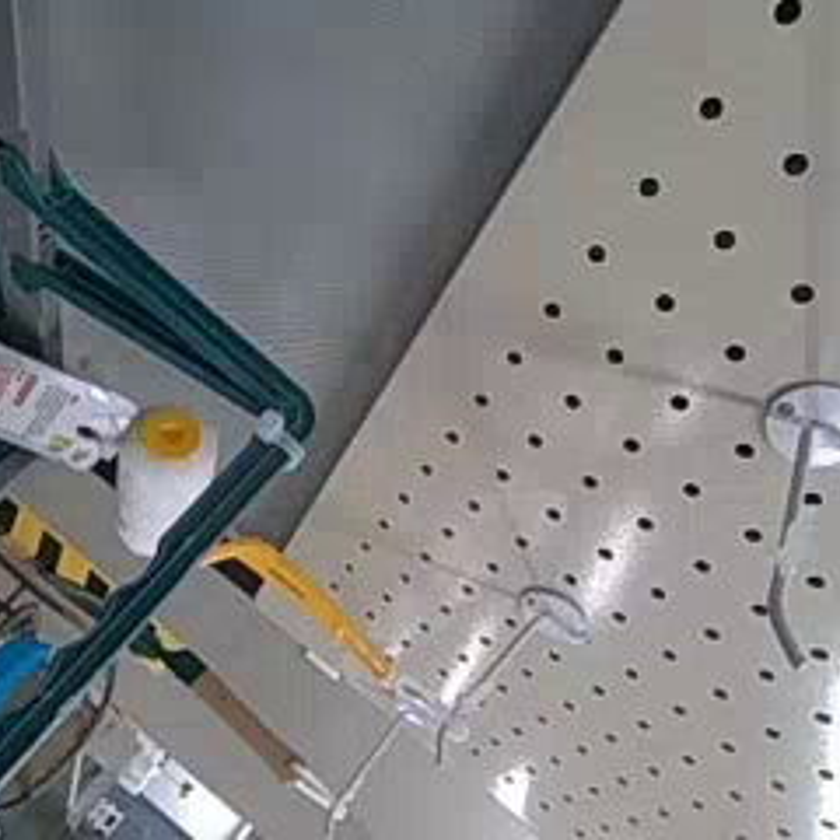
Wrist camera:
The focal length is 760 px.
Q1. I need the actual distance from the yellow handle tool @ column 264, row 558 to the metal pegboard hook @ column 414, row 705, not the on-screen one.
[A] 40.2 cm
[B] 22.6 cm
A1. [B] 22.6 cm

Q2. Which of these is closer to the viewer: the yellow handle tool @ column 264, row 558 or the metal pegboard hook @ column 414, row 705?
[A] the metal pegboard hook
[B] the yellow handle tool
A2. [B] the yellow handle tool

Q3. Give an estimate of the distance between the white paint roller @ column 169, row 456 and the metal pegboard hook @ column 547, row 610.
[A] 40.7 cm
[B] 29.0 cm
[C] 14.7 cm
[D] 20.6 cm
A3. [D] 20.6 cm

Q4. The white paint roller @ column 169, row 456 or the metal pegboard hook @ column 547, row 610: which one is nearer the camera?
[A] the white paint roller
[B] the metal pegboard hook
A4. [A] the white paint roller

